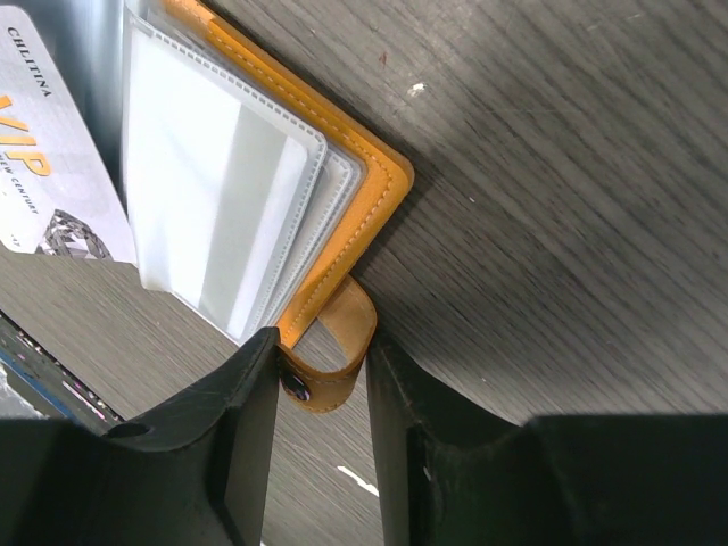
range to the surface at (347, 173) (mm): 107
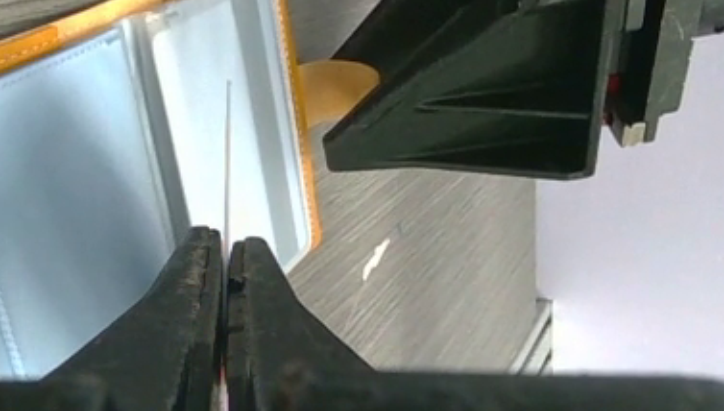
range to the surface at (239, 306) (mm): 106
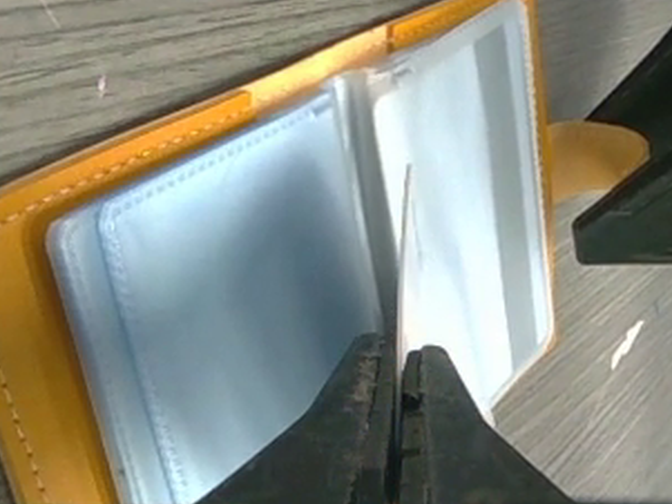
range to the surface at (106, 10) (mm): 142
